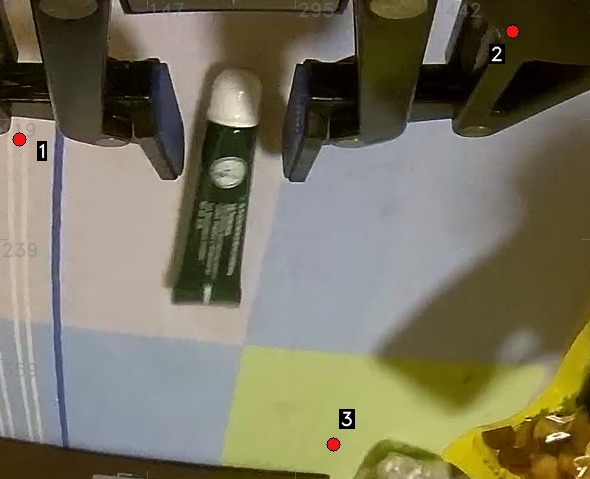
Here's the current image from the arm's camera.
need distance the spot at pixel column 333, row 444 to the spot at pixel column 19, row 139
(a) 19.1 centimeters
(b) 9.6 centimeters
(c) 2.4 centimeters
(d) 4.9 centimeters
(a)
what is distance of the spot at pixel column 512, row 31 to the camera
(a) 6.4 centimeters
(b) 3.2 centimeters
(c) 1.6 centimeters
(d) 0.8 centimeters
(a)
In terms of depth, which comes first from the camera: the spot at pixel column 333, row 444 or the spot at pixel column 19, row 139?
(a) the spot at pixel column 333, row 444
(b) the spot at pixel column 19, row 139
(b)
